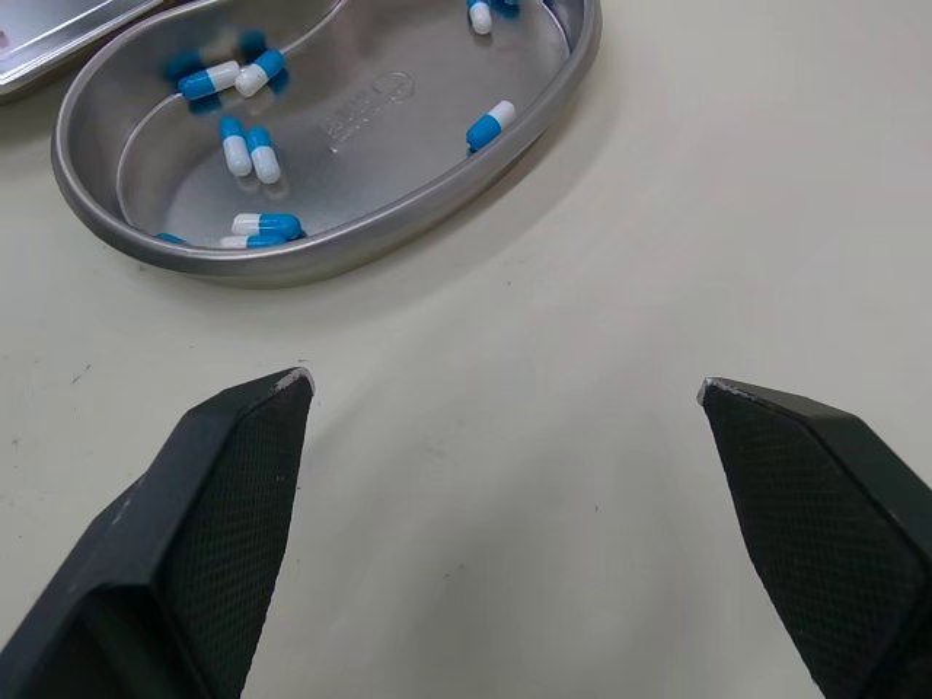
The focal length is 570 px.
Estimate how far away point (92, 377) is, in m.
0.16
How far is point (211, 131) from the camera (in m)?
0.19
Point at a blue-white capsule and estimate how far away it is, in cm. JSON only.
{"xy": [208, 80], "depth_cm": 19.2}
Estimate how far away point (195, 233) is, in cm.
17.1
